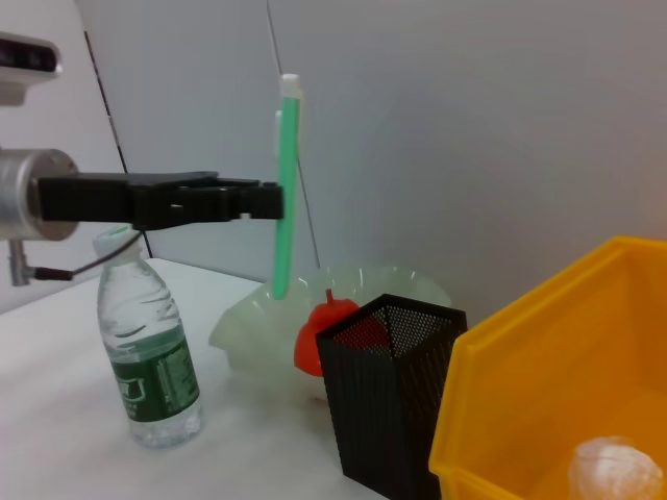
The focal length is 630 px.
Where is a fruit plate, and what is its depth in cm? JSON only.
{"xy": [255, 330], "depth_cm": 61.8}
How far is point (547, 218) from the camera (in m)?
0.521
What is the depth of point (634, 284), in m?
0.448
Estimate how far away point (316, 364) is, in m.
0.527
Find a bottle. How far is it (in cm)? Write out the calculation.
Position in the image: (138, 311)
Opposite edges: (120, 255), (176, 444)
Size in the image = sqrt((176 - 120)^2 + (444 - 255)^2) = 197 px
Physical size ≈ 16.1 cm
Distance = focal length * physical size / size in the image = 630 * 16.1 / 197 = 51.5 cm
